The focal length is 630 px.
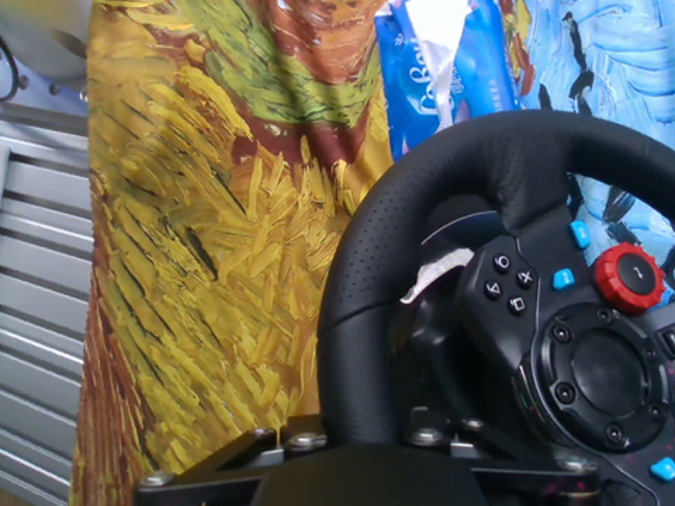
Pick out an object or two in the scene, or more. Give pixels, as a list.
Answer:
- wheel (543, 304)

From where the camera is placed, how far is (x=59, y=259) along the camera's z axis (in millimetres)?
533

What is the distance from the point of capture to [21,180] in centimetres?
55.6

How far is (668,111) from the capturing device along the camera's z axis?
39.7 centimetres

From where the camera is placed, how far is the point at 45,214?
544 mm

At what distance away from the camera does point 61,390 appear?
0.516 metres
